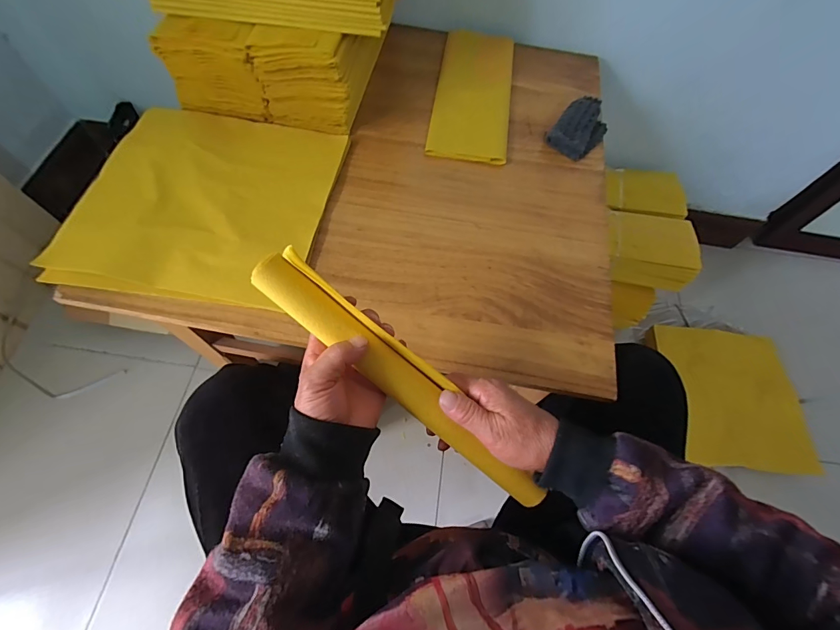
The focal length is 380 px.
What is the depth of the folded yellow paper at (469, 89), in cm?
65.3
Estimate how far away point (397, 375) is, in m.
0.317
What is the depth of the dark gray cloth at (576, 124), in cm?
60.8
